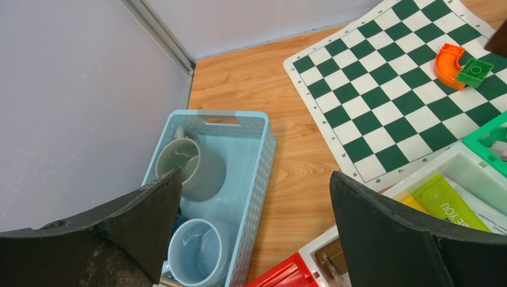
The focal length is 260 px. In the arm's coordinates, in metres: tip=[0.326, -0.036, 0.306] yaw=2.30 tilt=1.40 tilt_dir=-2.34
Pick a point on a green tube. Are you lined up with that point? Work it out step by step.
Green tube: pixel (437, 197)
Where the gripper would land if lowered straight down: (315, 236)
Offset right in the image: about 0.157 m
Offset up in the image: about 0.049 m
Image right, in the arm's axes = (cos(yaw), sin(yaw)) = (cos(2.30), sin(2.30)) = (-0.666, 0.746)
Image up, in the arm's axes = (-sin(yaw), cos(yaw)) = (-0.746, -0.666)
Move = offset right * image right + offset up * image up = 0.157 * (-0.666, 0.746) + 0.049 * (-0.746, -0.666) = (-0.141, 0.084) m
Target = tip + move = (0.326, -0.036) + (-0.141, 0.084) = (0.185, 0.048) m
Distance to move = sqrt((-0.141)^2 + 0.084^2) = 0.164 m
Lined up (within 0.02 m)? 0.164 >= 0.02, so no
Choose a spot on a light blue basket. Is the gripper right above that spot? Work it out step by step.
Light blue basket: pixel (241, 142)
Where the gripper would land if lowered straight down: (315, 236)
Offset right in the image: about -0.137 m
Offset up in the image: about 0.196 m
Image right, in the arm's axes = (cos(yaw), sin(yaw)) = (cos(2.30), sin(2.30)) = (-0.666, 0.746)
Image up, in the arm's axes = (-sin(yaw), cos(yaw)) = (-0.746, -0.666)
Move = offset right * image right + offset up * image up = -0.137 * (-0.666, 0.746) + 0.196 * (-0.746, -0.666) = (-0.055, -0.233) m
Target = tip + move = (0.326, -0.036) + (-0.055, -0.233) = (0.271, -0.269) m
Distance to move = sqrt((-0.055)^2 + (-0.233)^2) = 0.239 m
Lined up (within 0.02 m)? 0.239 >= 0.02, so no
